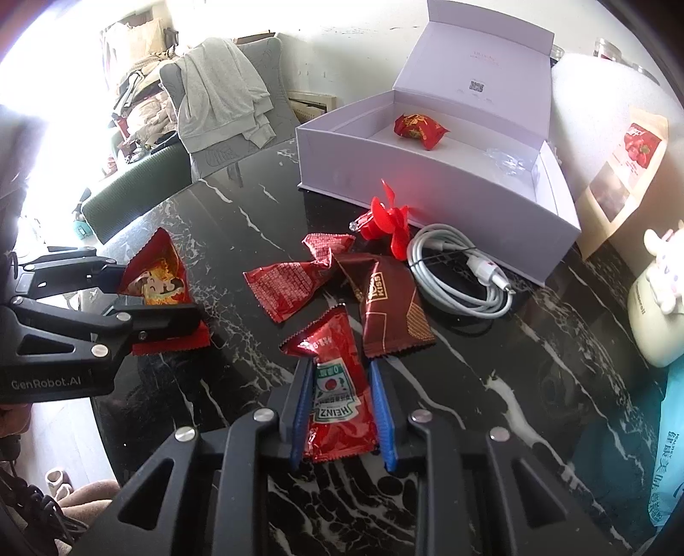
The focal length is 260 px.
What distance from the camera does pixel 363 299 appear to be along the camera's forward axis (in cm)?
14.3

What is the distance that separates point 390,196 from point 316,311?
0.09 m

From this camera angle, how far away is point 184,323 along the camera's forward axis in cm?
12.3

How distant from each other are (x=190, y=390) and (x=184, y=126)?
815 mm

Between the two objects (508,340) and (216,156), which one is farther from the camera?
(216,156)

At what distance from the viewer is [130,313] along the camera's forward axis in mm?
93

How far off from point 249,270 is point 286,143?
210 millimetres

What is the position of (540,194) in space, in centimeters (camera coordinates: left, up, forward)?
(-21.7, 11.0, 20.8)

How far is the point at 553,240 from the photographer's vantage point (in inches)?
5.05

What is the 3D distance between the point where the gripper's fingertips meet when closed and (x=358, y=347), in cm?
1.5

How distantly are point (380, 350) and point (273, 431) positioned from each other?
0.07m

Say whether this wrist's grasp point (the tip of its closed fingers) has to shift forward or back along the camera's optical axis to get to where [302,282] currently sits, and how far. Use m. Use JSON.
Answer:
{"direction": "forward", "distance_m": 0.021}

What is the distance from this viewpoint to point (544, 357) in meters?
0.13

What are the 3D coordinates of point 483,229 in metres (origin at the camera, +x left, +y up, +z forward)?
(-0.099, 0.046, 0.158)

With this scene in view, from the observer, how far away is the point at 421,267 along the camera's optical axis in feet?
0.49

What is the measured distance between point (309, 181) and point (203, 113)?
2.321 ft

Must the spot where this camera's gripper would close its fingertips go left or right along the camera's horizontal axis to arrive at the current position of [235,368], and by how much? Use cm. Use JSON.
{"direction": "left", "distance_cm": 5.8}

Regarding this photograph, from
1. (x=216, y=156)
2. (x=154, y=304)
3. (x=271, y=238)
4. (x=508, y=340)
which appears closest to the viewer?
(x=154, y=304)

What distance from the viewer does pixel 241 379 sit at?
0.13 meters

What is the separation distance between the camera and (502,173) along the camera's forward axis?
244mm

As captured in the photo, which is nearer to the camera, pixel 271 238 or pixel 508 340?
pixel 508 340

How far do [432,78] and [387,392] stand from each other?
392 mm

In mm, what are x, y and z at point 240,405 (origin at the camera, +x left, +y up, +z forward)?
(51, -56, 120)

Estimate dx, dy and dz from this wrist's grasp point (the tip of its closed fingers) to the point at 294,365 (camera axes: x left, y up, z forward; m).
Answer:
(0.025, 0.000, 0.003)

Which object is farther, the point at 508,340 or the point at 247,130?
the point at 247,130

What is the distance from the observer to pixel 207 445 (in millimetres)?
65

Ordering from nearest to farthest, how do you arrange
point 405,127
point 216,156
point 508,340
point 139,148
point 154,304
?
point 154,304 → point 508,340 → point 405,127 → point 216,156 → point 139,148
